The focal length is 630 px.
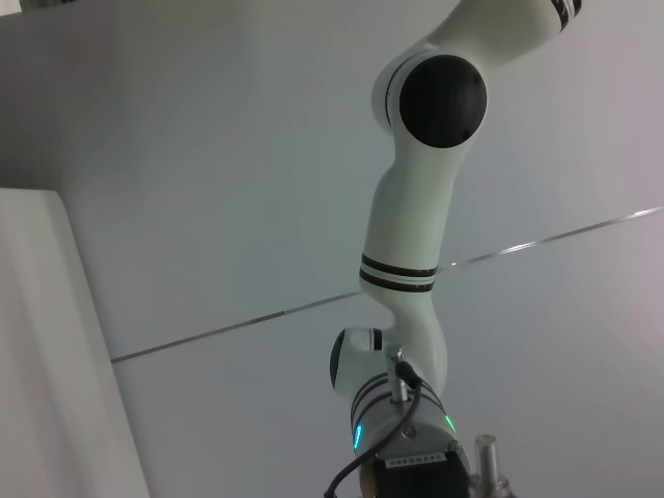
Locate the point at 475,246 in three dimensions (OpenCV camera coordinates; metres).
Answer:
(0.177, -0.005, 0.817)

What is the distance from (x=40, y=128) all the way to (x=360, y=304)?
422 millimetres

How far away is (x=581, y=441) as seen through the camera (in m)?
0.87

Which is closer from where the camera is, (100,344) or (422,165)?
(422,165)

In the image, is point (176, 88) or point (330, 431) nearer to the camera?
point (176, 88)

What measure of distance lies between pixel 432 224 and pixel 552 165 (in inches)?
16.15

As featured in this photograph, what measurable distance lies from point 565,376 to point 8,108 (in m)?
0.76

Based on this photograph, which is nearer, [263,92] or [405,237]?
[405,237]

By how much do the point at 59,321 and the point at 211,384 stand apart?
0.797 ft

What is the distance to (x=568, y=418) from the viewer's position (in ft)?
2.83

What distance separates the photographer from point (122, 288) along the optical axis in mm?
744

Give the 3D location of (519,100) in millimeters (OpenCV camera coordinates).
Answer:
(226, -189, 794)

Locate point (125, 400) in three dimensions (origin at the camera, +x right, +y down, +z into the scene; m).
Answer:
(-0.258, 0.181, 0.763)

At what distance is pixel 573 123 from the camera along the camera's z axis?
2.662ft

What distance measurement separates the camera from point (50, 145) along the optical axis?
0.70 m

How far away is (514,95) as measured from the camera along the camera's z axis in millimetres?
792

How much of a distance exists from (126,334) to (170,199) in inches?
6.72

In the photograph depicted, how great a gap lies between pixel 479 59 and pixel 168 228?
17.25 inches

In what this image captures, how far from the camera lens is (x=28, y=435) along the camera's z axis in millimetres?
439

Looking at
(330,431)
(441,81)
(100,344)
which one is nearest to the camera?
(441,81)

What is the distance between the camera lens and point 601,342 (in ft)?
2.84

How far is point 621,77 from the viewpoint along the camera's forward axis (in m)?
0.81

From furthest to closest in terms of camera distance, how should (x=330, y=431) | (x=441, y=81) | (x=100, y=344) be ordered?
(x=330, y=431) > (x=100, y=344) > (x=441, y=81)
